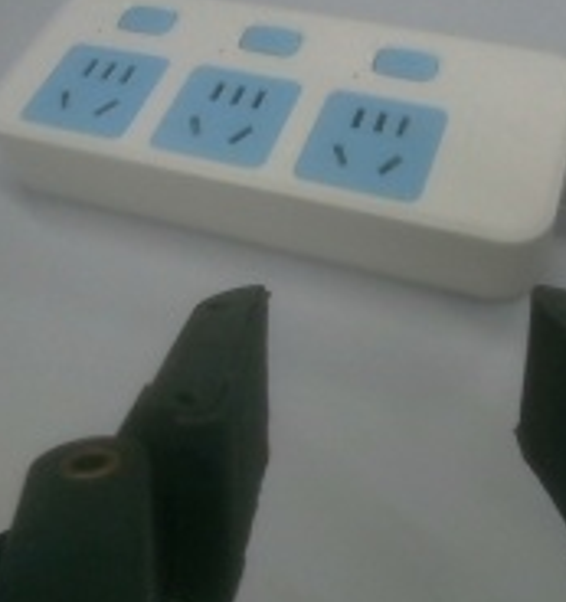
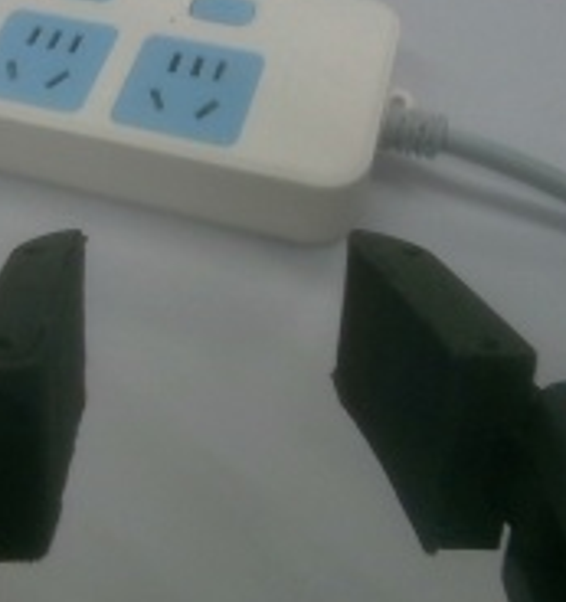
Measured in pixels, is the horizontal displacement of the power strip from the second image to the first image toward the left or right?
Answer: right
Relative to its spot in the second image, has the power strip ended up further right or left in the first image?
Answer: right
